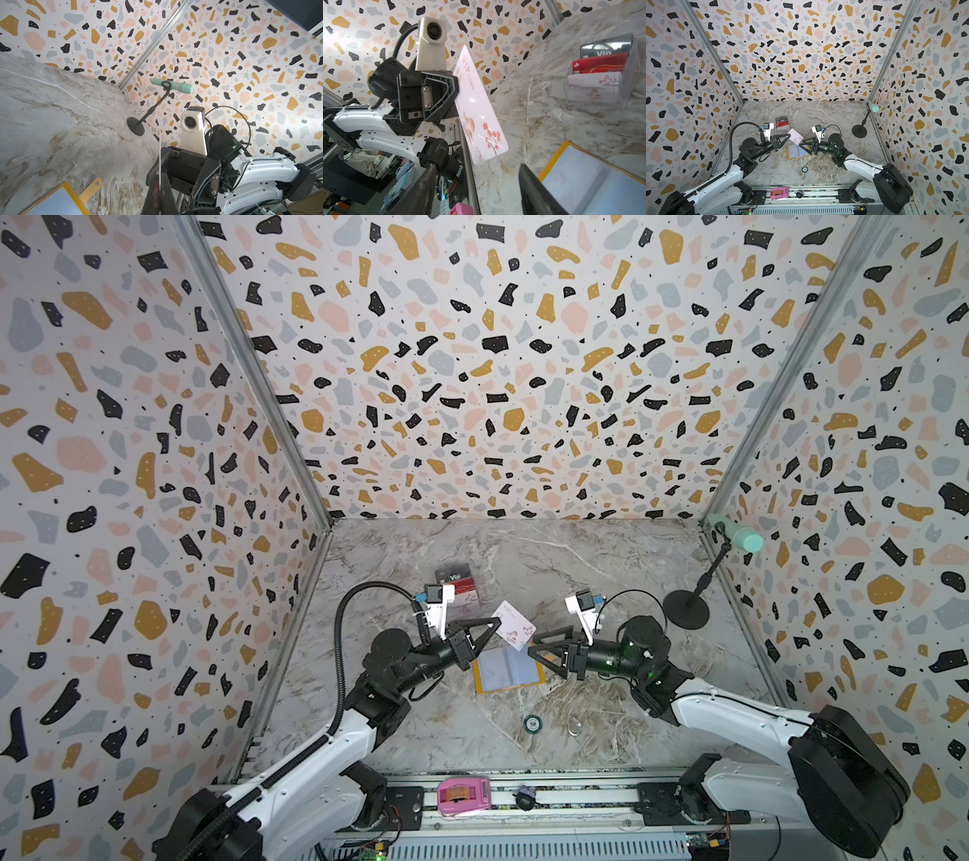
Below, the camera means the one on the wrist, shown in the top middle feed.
How much does the wrist need to advance for the fingertips to be even with the white card at (478, 109), in centimeters?
2.5
Across and up/down, how far is the black card at (606, 49) from where the TCP is pointing, in centimeters?
right 28.0, then up 4.2
What lateral correction lines the TCP up with the white card at (478, 109), in centimeters?
right 0.3
how far forward along the tool axis is the red card at (599, 62) relative to the finger tips
(Unit: centimeters)
21.4
How far across, left or right, is the red card at (599, 62) from the jaws, in centimeters?
right 26.2
Given the wrist camera frame, should the end effector be moved up or down to point directly at the white card at (478, 109)?
up
From the wrist camera's point of view, how high or low is the red card at (599, 62) relative to the gripper's aim, in centimeters?
up 1.9
